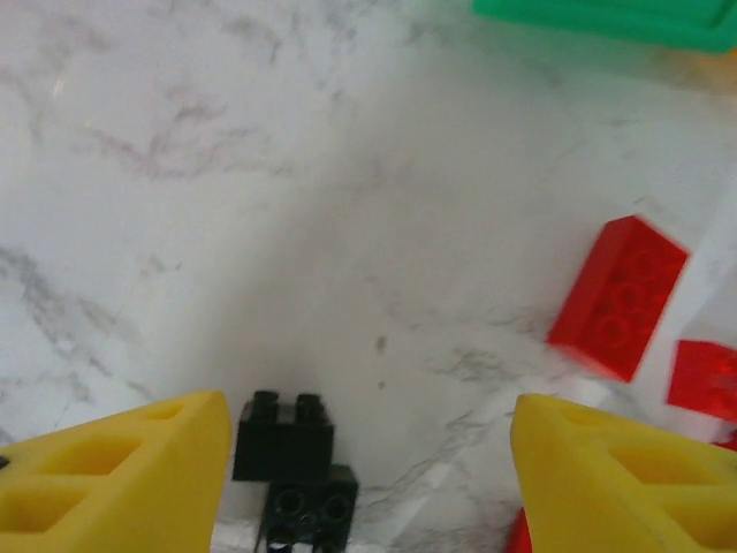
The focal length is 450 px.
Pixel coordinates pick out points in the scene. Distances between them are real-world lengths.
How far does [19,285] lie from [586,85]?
0.26 m

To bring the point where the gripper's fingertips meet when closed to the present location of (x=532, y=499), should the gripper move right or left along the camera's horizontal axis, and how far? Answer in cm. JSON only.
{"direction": "right", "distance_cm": 3.1}

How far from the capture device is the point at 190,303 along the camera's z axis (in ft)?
0.57

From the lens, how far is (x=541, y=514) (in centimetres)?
8.1

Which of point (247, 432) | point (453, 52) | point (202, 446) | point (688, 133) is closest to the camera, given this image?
point (202, 446)

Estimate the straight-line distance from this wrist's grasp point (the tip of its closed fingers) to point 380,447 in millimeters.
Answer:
96

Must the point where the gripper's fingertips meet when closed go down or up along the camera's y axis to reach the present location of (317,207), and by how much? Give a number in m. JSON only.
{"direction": "up", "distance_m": 0.057}

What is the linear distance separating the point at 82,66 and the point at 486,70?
168mm

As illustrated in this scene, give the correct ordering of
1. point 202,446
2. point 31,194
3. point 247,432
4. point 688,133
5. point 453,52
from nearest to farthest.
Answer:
point 202,446 < point 247,432 < point 31,194 < point 453,52 < point 688,133

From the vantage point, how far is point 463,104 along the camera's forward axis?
0.662 feet

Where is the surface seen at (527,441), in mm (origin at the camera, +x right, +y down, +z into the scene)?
(31, 33, 88)

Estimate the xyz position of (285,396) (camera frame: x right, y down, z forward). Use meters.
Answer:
(-0.032, 0.048, 0.177)

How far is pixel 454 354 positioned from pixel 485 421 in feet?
0.10

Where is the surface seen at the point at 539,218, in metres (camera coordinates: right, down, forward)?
(0.079, -0.026, 0.205)

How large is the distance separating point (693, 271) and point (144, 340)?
251mm

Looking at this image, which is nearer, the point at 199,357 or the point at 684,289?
the point at 199,357

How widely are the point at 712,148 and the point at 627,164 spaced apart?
0.171 feet

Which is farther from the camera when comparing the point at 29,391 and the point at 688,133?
the point at 688,133

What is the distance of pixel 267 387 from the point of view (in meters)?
0.18

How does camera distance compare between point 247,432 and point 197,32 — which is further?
point 197,32

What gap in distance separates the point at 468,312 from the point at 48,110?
0.601 feet

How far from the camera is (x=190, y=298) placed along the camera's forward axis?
173mm

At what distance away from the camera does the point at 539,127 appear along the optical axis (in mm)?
208

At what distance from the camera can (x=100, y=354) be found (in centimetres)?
16.5

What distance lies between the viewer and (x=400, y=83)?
0.20 m

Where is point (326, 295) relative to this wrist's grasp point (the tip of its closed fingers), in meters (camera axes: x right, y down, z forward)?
(-0.017, -0.021, 0.088)

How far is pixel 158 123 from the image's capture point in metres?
0.17
